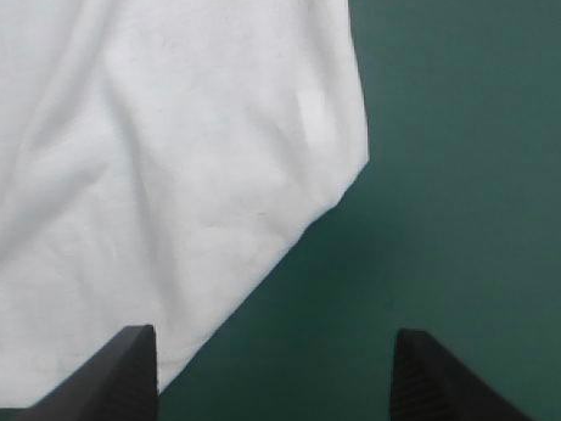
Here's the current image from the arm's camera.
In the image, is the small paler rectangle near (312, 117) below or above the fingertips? above
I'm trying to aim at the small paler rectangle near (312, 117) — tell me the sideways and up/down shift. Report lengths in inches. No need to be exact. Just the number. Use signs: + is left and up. (-1, +1)
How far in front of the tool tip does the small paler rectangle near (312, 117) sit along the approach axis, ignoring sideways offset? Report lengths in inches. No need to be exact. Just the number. 5
